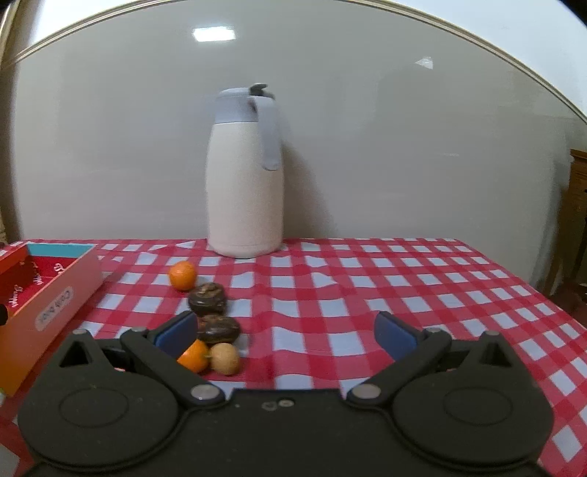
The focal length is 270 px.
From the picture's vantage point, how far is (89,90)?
1.342 feet

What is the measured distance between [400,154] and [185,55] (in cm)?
48.9

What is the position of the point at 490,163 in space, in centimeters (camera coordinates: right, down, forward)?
(52.6, -22.1, 53.6)

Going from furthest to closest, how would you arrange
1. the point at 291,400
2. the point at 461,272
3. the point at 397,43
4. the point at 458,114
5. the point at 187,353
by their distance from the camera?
the point at 458,114 → the point at 397,43 → the point at 461,272 → the point at 187,353 → the point at 291,400

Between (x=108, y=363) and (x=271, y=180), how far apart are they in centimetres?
36.4

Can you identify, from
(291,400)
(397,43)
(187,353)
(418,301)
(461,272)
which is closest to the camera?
(291,400)

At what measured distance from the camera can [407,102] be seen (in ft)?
1.57

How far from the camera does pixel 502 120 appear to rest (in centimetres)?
49.5

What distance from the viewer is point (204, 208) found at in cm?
53.0

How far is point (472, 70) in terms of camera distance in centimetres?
44.7

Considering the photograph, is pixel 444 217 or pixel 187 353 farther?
pixel 444 217

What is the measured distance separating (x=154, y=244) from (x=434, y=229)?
608mm

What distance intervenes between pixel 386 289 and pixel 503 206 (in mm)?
554

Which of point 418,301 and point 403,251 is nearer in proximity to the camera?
point 418,301

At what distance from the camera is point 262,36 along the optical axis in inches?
16.35

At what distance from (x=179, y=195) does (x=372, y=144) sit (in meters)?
0.41

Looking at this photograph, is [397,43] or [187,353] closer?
[187,353]

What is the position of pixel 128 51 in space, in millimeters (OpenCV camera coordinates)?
(-336, -420, 392)

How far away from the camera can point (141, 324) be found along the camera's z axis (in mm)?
254

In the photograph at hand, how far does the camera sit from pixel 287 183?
1.726 feet

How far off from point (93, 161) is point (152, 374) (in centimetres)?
60.6

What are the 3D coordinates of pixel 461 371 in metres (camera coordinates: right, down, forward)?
(0.047, 0.033, 0.057)

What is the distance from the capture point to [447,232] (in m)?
0.59
